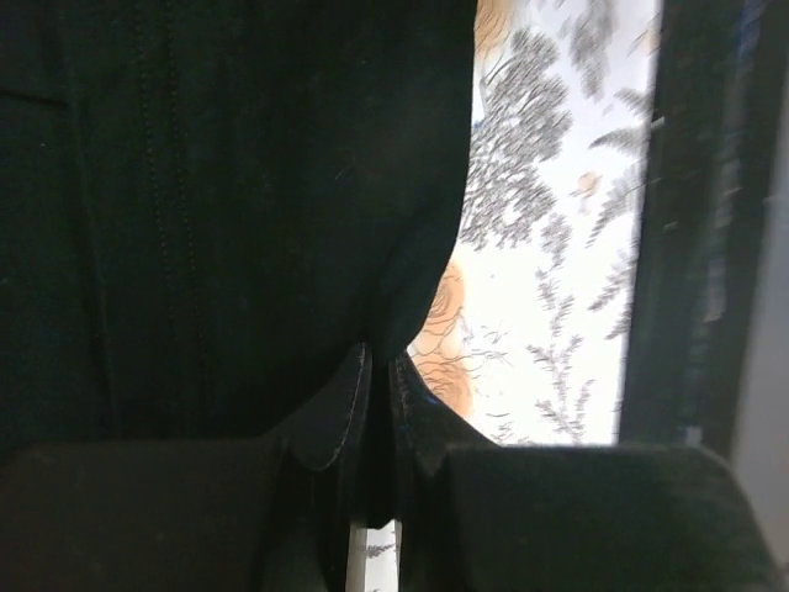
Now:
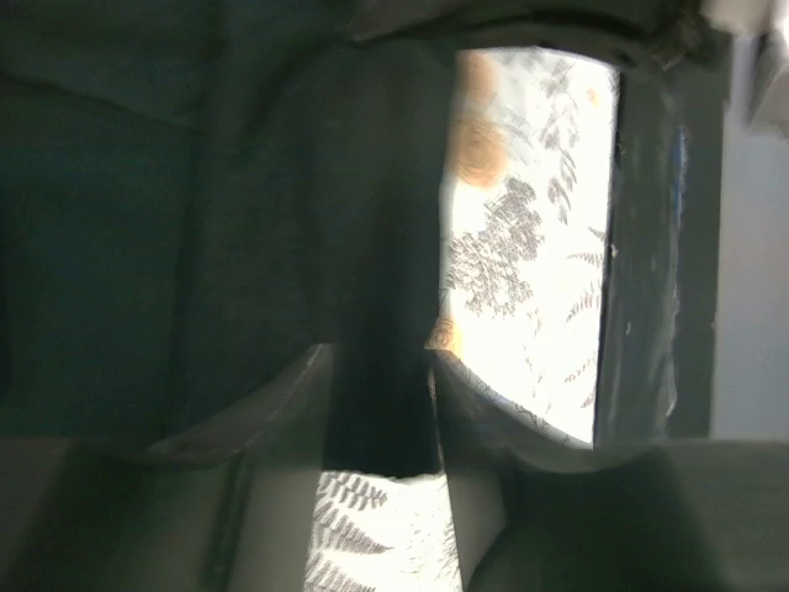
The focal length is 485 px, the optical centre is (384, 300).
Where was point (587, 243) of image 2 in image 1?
[624, 115]
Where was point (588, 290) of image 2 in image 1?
[623, 182]
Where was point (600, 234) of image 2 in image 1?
[639, 99]
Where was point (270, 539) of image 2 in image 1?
on the gripper
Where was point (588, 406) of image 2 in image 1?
[617, 336]
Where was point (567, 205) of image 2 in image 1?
[596, 63]
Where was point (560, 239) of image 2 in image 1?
[589, 116]
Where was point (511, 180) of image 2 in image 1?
[516, 35]
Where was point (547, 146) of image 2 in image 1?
out of view
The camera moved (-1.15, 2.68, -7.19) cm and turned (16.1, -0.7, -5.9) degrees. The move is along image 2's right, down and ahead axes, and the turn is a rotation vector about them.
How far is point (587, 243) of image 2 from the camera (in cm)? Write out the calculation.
In image 1: (624, 115)
Lens distortion: small
Without the rotation = (624, 115) rotated by (-16.1, 0.7, 5.9) degrees = (628, 283)
Shift in x = 628 - 587 = 41 px
Pixels from centre = 628 - 384 = 244 px
Depth = (focal length · move right - pixels from centre · move ahead) / shift = (485 · (-1.15) - 244 · (-7.19)) / 41 = (-557.75 - (-1754.36)) / 41 = 1196.61 / 41 = 29.2 cm
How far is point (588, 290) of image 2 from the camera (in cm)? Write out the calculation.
In image 1: (623, 182)
Lens distortion: small
Without the rotation = (623, 182) rotated by (-16.1, 0.7, 5.9) degrees = (629, 345)
Shift in y = 345 - 290 = 55 px
Pixels from centre = 345 - 300 = 45 px
Depth = (focal length · move down - pixels from centre · move ahead) / shift = (485 · 2.68 - 45 · (-7.19)) / 55 = (1299.8 - (-323.55)) / 55 = 1623.35 / 55 = 29.5 cm
